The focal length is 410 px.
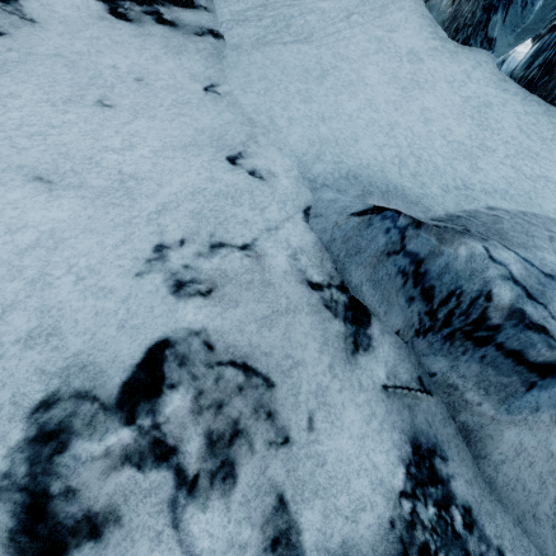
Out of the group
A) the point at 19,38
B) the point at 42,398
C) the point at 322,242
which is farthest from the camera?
the point at 19,38

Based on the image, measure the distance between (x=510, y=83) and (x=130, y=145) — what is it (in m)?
3.96

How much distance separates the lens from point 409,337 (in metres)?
2.77

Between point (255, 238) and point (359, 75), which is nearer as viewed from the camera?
point (255, 238)

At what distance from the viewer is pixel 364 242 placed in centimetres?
277

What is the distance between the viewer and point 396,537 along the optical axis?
2.00m

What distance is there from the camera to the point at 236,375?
2.06m

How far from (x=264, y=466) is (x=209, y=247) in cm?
126

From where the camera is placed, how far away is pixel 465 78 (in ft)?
14.3

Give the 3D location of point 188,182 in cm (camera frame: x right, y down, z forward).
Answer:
(-68, -73, 295)

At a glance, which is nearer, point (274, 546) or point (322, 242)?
point (274, 546)

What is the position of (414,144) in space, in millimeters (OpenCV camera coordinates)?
(1233, -1246, 3779)

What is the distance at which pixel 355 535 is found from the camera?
1911 millimetres

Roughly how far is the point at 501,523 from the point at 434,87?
379cm

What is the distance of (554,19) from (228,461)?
5.40 m

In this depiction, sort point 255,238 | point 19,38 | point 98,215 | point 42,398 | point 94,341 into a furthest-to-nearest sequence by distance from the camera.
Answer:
point 19,38 > point 255,238 > point 98,215 > point 94,341 > point 42,398

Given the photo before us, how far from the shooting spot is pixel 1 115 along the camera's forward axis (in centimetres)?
276

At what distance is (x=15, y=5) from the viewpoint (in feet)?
12.1

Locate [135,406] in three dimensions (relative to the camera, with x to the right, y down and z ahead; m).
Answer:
(-0.62, 0.54, 1.77)

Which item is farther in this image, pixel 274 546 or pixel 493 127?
pixel 493 127

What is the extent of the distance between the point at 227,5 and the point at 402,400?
5425 mm

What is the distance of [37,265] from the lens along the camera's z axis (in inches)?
81.9

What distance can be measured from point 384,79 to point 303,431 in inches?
149
